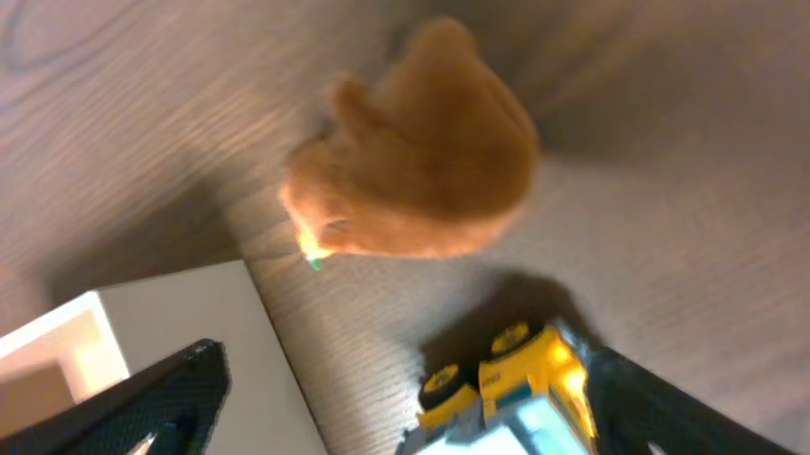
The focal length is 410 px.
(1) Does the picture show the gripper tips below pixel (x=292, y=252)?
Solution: yes
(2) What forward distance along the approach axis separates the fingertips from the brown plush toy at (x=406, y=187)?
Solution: 8.1 cm
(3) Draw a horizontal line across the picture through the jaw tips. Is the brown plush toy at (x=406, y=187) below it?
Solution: no
